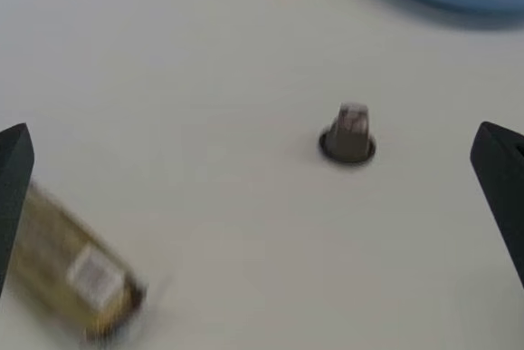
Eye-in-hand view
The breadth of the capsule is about 34 mm.
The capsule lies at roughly 343 mm from the camera.
